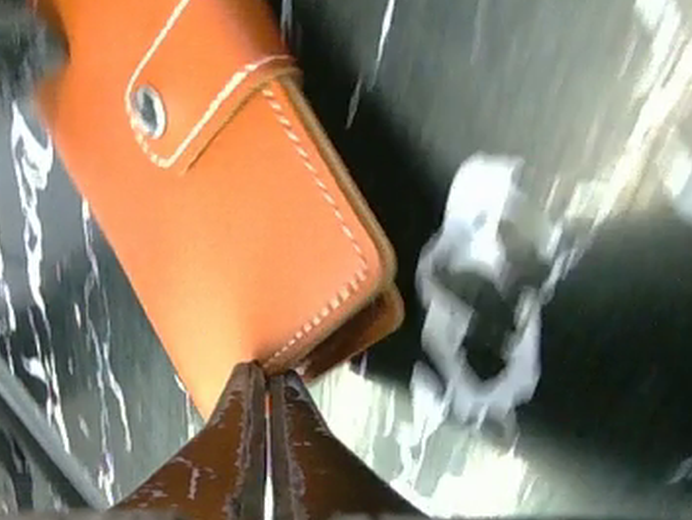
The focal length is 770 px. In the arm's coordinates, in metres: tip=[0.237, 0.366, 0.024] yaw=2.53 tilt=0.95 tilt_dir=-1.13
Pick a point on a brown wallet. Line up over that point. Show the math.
Brown wallet: at (253, 250)
Spot straight below the gripper: (320, 366)
Gap right in the image ~ 0.000 m
Gap up in the image ~ 0.029 m
Image right, in the arm's axes = (cos(yaw), sin(yaw)) = (cos(2.53), sin(2.53)) = (-0.819, 0.574)
Image up, in the arm's axes = (-sin(yaw), cos(yaw)) = (-0.574, -0.819)
Move = gap right * image right + gap up * image up = 0.000 * (-0.819, 0.574) + 0.029 * (-0.574, -0.819) = (-0.017, -0.024) m
New position = tip + move = (0.237, 0.366) + (-0.017, -0.024) = (0.220, 0.342) m
Length of the move = sqrt((-0.017)**2 + (-0.024)**2) = 0.029 m
Lined up already (within 0.02 m)? 0.029 >= 0.02, so no
